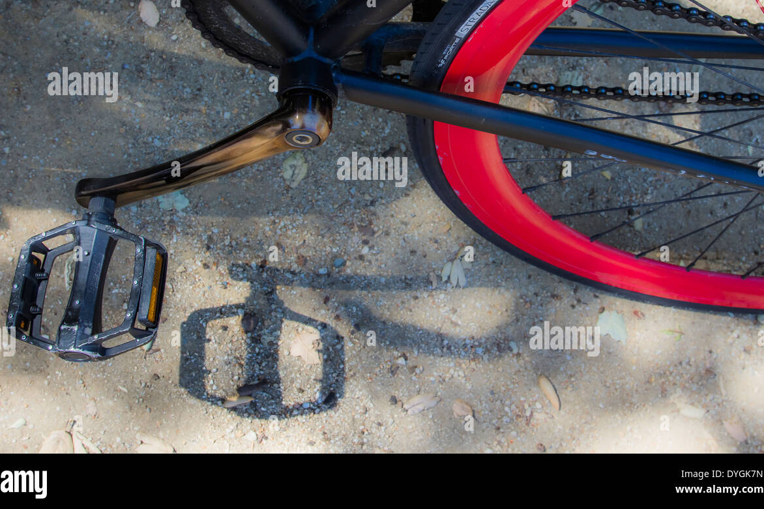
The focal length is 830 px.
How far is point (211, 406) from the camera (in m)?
0.639
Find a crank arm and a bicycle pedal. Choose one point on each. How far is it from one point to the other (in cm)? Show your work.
Crank arm: at (222, 155), depth ≈ 52.0 cm
Bicycle pedal: at (88, 289), depth ≈ 54.5 cm
Gap in the image plane ≈ 12.7 cm
Depth gap = 54.5 - 52.0 = 2.5 cm
Distance = √(gap in the image plane² + depth gap²) = √(12.7² + 2.5²) = 12.9 cm
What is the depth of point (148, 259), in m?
0.550
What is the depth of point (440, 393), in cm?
65.5
